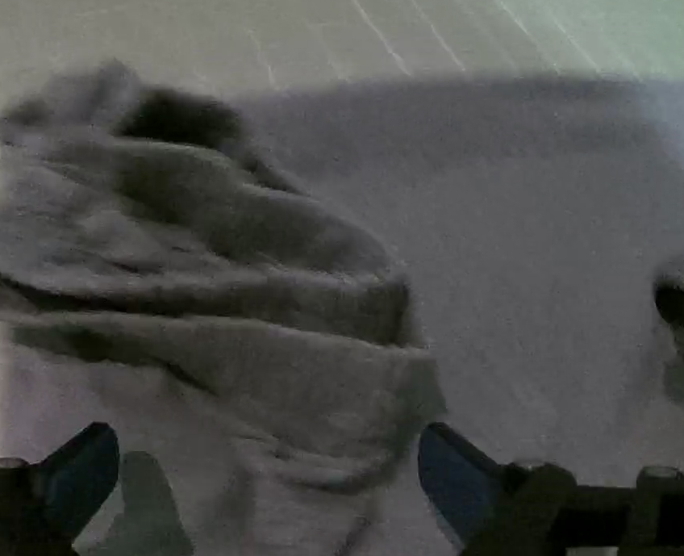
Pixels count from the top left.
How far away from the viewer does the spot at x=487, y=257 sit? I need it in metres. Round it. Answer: It's 0.26 metres away.
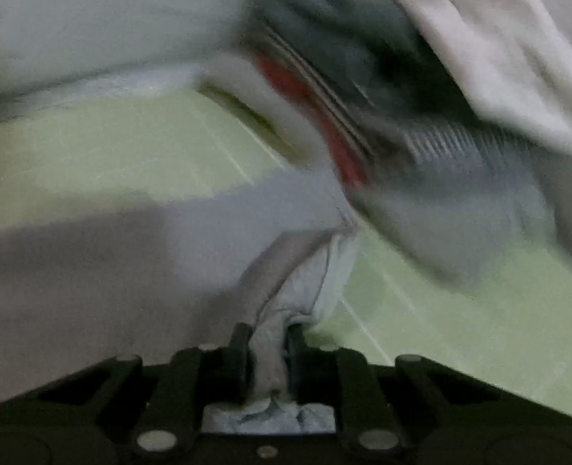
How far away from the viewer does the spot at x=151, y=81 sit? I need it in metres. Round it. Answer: It's 0.40 metres away.
